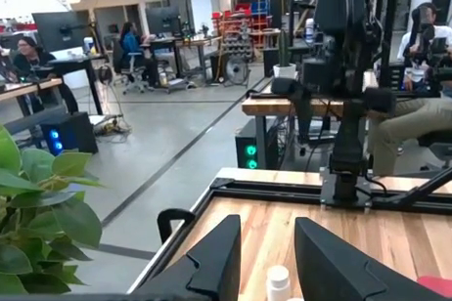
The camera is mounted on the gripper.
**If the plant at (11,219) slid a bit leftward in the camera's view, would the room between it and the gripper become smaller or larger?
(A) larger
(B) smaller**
A

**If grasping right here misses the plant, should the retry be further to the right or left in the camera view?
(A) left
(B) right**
A

